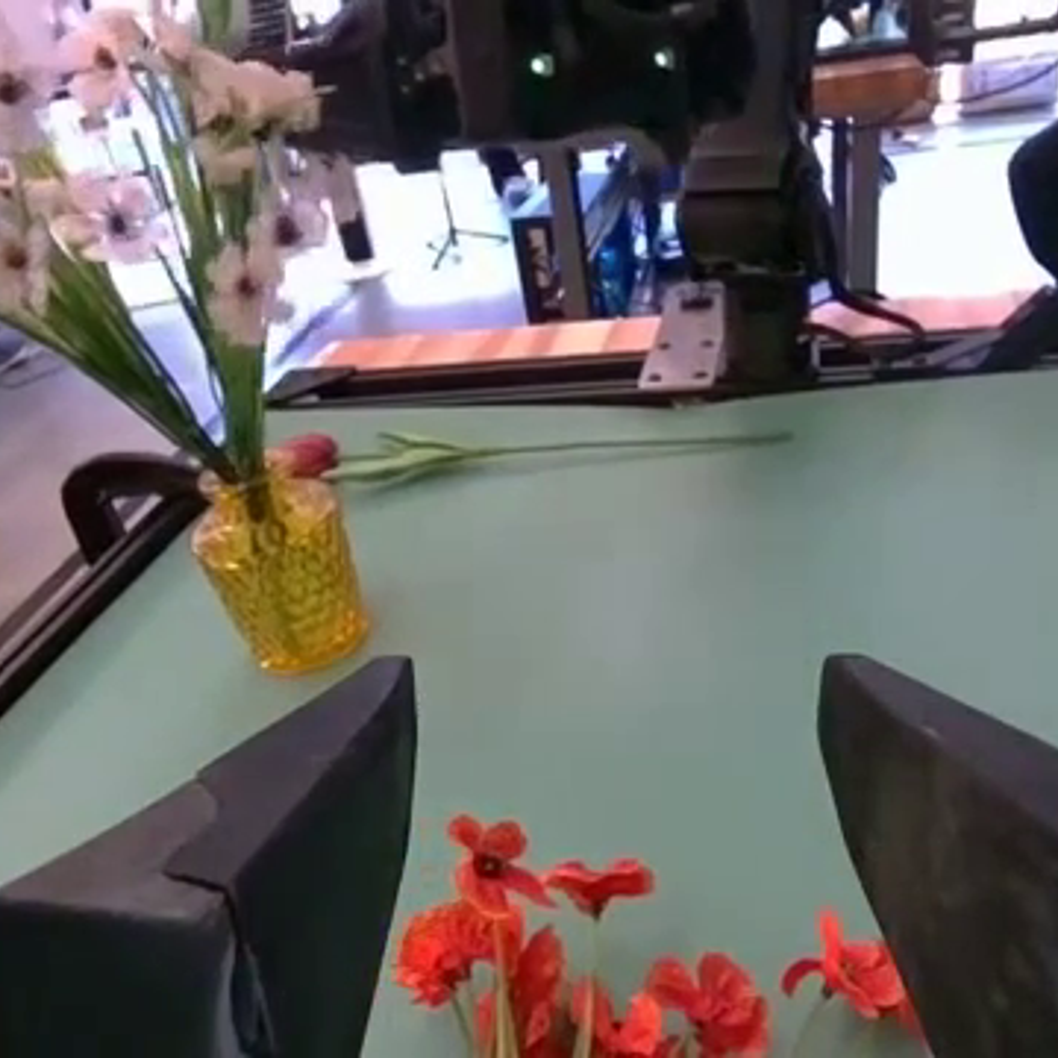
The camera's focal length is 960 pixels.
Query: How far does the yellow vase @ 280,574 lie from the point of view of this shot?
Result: The range from the camera to the yellow vase @ 280,574 is 443 millimetres.
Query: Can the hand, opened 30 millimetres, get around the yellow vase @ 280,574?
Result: no
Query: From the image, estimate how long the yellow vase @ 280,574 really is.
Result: Lengthwise, the yellow vase @ 280,574 comes in at around 96 millimetres.
